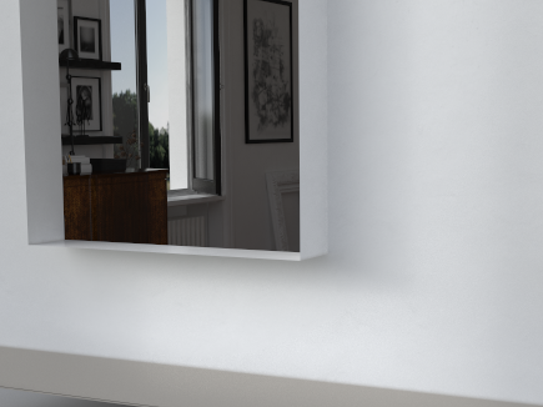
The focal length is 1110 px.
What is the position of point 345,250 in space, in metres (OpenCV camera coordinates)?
(0.36, 0.23, 5.42)

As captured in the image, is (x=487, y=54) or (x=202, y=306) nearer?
(x=487, y=54)

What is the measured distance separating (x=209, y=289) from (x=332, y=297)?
0.72 meters

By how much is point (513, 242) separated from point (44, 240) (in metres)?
2.59

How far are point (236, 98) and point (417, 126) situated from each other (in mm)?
4780

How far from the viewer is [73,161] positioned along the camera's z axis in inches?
282

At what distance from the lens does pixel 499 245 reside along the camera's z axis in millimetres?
5036

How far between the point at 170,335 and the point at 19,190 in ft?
4.11

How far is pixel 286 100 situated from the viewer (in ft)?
34.8

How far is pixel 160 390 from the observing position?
6010mm

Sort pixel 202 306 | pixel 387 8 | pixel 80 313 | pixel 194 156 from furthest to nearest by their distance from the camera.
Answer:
pixel 194 156
pixel 80 313
pixel 202 306
pixel 387 8

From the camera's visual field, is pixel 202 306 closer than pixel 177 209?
Yes

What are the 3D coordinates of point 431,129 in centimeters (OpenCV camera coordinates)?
(75, -35, 516)

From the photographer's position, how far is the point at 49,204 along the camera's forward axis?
613 centimetres

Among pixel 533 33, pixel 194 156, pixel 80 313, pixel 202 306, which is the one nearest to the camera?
pixel 533 33

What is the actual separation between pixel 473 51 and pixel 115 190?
2933mm

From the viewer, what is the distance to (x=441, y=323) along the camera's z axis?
205 inches

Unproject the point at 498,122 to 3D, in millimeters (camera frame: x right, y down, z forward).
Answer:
(1033, -366, 5002)

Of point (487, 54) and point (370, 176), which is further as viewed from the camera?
point (370, 176)

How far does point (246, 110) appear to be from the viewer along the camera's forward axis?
9.96 meters

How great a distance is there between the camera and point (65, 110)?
7.77 meters

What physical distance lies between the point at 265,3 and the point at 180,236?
2395 mm

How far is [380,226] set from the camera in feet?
17.5
